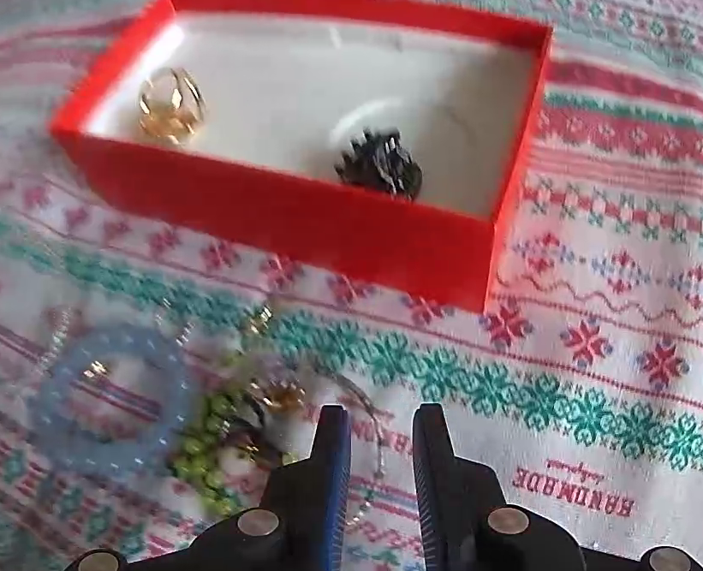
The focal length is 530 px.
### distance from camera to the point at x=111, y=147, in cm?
17.4cm

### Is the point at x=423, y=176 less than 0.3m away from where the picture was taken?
yes

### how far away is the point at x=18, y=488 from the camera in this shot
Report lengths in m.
0.173m

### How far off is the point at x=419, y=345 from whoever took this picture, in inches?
7.0in

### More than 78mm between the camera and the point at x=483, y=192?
yes

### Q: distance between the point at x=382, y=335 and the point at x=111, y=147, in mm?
119mm

